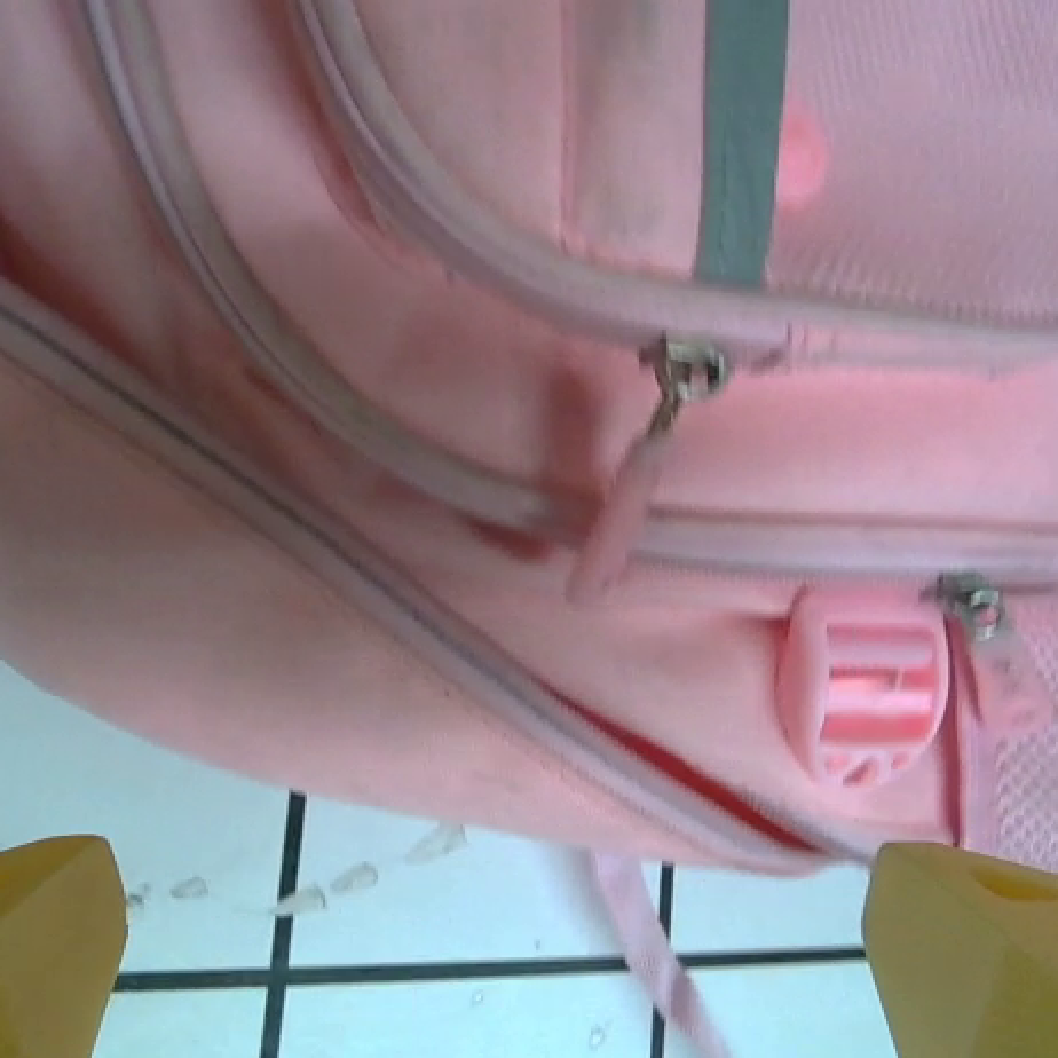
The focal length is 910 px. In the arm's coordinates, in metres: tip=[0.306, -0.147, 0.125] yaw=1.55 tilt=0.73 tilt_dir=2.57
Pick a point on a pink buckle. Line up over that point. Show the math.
Pink buckle: at (864, 690)
Spot straight below the gripper: (333, 809)
Gap right in the image ≈ 0.095 m
Gap up in the image ≈ 0.020 m
Image right, in the arm's axes = (cos(yaw), sin(yaw)) = (cos(1.55), sin(1.55)) = (0.021, 1.000)
Image up, in the arm's axes = (-sin(yaw), cos(yaw)) = (-1.000, 0.021)
Move = gap right × image right + gap up × image up = 0.095 × (0.021, 1.000) + 0.020 × (-1.000, 0.021) = (-0.018, 0.095) m
Target = tip + move = (0.306, -0.147) + (-0.018, 0.095) = (0.288, -0.052) m
Distance to move = √((-0.018)² + 0.095²) = 0.097 m
Lined up already (within 0.02 m)? 0.097 ≥ 0.02, so no
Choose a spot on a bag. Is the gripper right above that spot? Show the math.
Bag: at (443, 344)
Spot straight below the gripper: (333, 809)
Gap right in the image ≈ 0.006 m
Gap up in the image ≈ 0.070 m
Image right, in the arm's axes = (cos(yaw), sin(yaw)) = (cos(1.55), sin(1.55)) = (0.021, 1.000)
Image up, in the arm's axes = (-sin(yaw), cos(yaw)) = (-1.000, 0.021)
Move = gap right × image right + gap up × image up = 0.006 × (0.021, 1.000) + 0.070 × (-1.000, 0.021) = (-0.070, 0.007) m
Target = tip + move = (0.306, -0.147) + (-0.070, 0.007) = (0.236, -0.140) m
Distance to move = √((-0.070)² + 0.007²) = 0.070 m
Lined up (within 0.02 m)? 0.070 ≥ 0.02, so no
